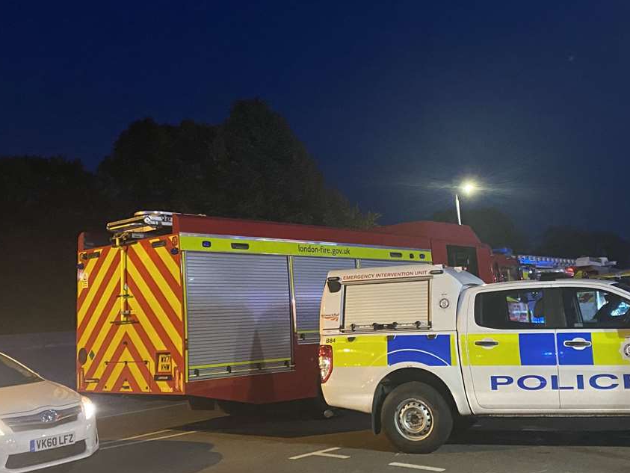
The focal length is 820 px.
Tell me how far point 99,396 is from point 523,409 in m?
10.2

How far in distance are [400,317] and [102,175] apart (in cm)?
2446

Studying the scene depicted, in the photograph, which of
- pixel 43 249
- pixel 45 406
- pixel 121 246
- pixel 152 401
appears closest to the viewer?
pixel 45 406

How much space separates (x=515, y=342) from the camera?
8612 mm

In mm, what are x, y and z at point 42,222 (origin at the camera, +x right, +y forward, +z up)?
(-9566, 29028, 497)

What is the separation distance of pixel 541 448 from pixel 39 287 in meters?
22.5

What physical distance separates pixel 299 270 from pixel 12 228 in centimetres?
1910

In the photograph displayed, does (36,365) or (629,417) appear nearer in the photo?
(629,417)

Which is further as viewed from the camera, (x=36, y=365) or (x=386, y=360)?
(x=36, y=365)

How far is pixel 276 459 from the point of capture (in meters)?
9.08

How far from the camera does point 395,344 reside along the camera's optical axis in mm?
9123

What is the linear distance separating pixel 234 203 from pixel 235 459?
20177mm

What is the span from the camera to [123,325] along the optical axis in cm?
1106

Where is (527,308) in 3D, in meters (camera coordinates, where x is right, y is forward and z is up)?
(2.29, 8.76, -0.77)

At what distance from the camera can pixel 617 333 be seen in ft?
26.9

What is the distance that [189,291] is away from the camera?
1047 cm

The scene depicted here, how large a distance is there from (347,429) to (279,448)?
5.40ft

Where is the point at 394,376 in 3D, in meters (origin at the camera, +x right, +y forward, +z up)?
(0.89, 9.20, -1.58)

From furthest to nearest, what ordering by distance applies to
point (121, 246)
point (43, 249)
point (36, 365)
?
1. point (43, 249)
2. point (36, 365)
3. point (121, 246)

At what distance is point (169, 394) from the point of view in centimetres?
1049

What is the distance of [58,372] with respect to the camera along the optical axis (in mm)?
19011

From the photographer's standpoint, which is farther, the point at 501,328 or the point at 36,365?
the point at 36,365

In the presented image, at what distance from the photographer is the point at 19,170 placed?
29471 millimetres
